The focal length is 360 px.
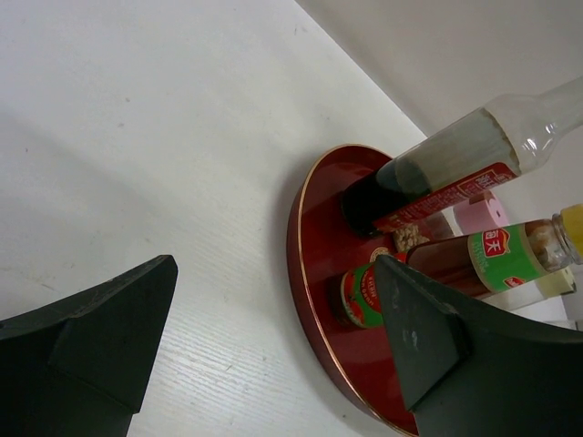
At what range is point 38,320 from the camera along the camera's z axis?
0.078 m

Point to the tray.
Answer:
[305, 273]

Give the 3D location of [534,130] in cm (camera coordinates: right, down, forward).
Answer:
(17.8, -6.6, 25.1)

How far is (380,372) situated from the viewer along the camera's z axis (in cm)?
31.7

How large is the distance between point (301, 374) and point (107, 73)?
269mm

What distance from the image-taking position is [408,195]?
1.032 feet

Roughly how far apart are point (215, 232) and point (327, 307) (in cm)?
11.8

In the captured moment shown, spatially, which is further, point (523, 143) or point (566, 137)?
point (566, 137)

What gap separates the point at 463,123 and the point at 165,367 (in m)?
0.282

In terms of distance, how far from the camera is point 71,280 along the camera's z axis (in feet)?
0.647

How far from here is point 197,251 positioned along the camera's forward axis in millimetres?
253

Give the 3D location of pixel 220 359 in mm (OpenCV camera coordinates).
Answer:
(-42, 90, 234)

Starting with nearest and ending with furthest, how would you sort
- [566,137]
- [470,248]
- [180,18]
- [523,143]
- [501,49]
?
[470,248] < [523,143] < [180,18] < [501,49] < [566,137]

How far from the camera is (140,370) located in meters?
0.114

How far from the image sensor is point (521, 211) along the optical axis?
0.731 m

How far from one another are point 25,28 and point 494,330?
311 mm

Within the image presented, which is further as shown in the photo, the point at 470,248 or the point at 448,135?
the point at 448,135

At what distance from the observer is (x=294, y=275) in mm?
285
